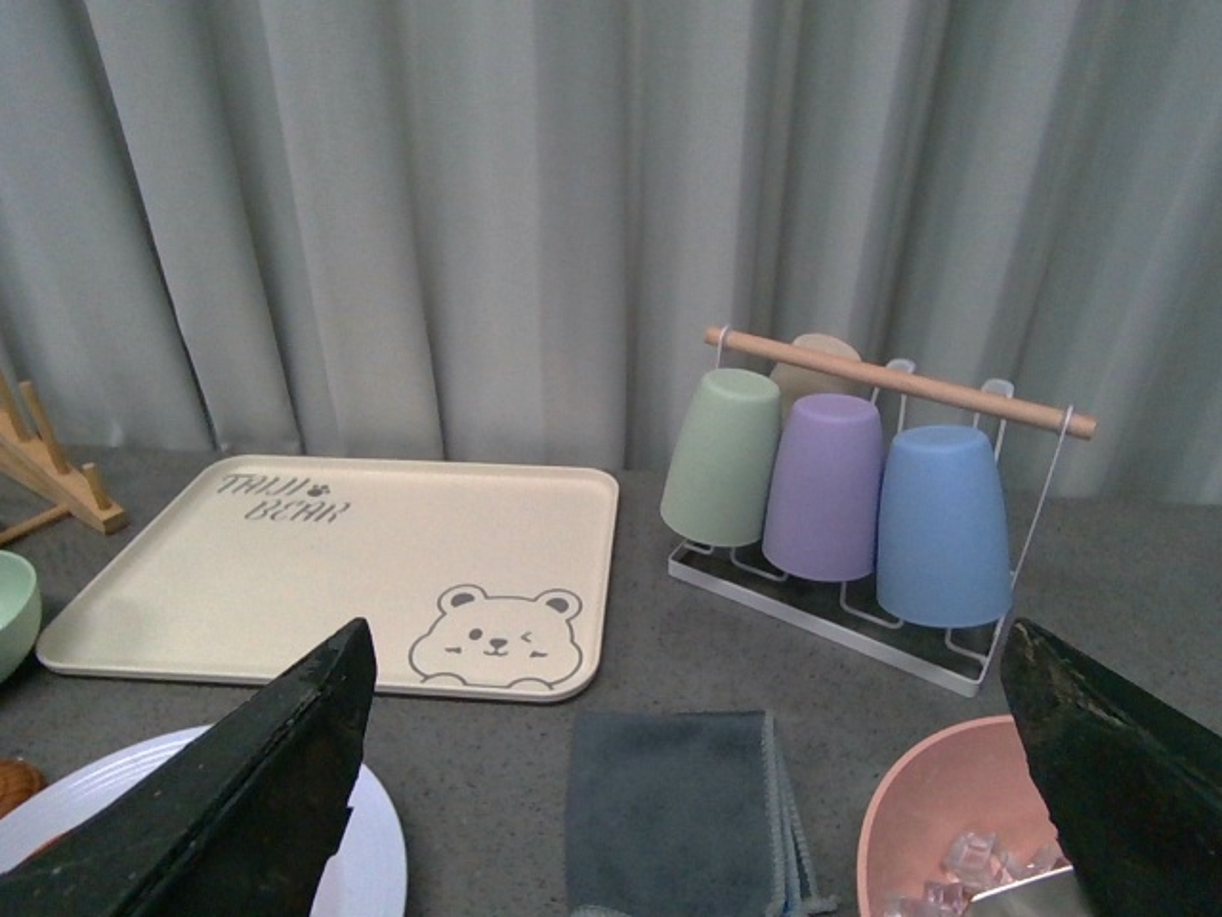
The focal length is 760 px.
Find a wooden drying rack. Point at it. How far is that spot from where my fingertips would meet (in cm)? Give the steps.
Where the fingertips would meet: at (671, 638), depth ≈ 10.0 cm
Wooden drying rack: at (1012, 409), depth ≈ 45.6 cm
Forward = object depth − fingertip depth = 45.6 − 10.0 = 35.6 cm
Right of the fingertips ≈ 23.4 cm
Down from the fingertips ≈ -5.8 cm
Total distance = √(forward² + right² + down²) = √(35.6² + 23.4² + (-5.8)²) = 43.0 cm
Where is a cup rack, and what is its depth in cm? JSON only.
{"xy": [842, 612], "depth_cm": 53.7}
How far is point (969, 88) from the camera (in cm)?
58.1
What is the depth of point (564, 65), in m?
0.55
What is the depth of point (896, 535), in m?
0.46
